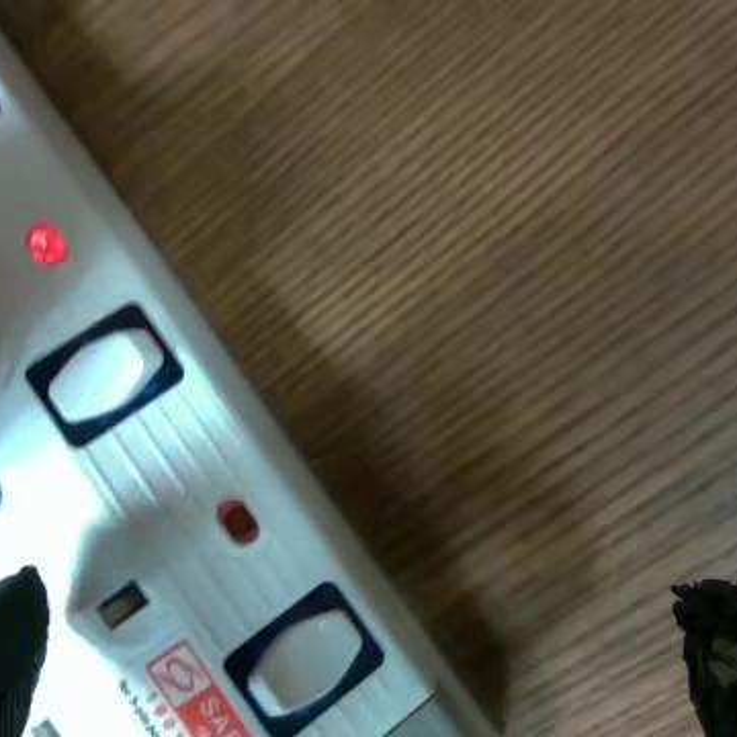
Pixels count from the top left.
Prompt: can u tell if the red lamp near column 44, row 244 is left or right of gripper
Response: left

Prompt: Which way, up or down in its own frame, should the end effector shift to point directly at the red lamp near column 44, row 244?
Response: up

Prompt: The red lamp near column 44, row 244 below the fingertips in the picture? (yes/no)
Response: no

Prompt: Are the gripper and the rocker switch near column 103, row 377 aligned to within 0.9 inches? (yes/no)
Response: no

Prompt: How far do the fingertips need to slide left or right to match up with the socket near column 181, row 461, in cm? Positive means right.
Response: -2.9

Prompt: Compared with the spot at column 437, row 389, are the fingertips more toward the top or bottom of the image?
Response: bottom

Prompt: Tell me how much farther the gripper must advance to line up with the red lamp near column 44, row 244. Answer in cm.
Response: 3.4

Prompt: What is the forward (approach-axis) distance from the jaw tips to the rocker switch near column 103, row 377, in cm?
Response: 2.3

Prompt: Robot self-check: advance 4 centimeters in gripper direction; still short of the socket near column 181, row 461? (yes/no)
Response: no

